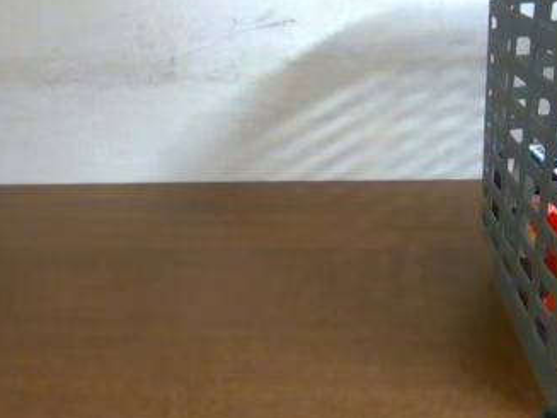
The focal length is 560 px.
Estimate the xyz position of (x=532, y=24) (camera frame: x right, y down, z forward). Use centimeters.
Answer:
(13.1, -9.5, 29.7)

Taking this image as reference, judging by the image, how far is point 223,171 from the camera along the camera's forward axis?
25.14 inches

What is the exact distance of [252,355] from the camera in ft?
1.22

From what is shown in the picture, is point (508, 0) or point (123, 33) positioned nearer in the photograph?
point (508, 0)

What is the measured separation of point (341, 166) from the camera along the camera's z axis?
24.69 inches

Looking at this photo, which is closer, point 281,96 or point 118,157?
point 281,96

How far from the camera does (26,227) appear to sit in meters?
0.56

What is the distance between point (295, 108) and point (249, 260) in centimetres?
19.6

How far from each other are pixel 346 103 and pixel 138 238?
25.7 centimetres

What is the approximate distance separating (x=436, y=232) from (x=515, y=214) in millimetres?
166

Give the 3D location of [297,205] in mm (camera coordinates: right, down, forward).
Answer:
(19, -3, 582)

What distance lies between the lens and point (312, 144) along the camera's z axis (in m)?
0.62

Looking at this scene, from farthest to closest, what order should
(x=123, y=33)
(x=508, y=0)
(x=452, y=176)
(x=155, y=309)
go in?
(x=452, y=176) → (x=123, y=33) → (x=155, y=309) → (x=508, y=0)

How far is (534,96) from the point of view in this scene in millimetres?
301

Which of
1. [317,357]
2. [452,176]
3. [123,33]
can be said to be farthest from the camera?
[452,176]

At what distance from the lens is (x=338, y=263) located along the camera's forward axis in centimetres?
47.6

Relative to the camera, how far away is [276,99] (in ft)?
1.96

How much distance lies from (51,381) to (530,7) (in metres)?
0.36

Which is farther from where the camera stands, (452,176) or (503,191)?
(452,176)

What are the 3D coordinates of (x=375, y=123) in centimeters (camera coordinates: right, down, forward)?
(10.3, -9.0, 60.4)

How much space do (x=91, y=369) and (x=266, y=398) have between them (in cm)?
12.2

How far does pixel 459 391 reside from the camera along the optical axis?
33.7 cm

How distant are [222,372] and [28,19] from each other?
1.429 feet
